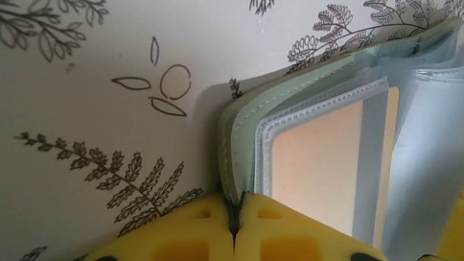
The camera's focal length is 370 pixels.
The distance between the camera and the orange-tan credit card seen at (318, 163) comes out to 11 centimetres.
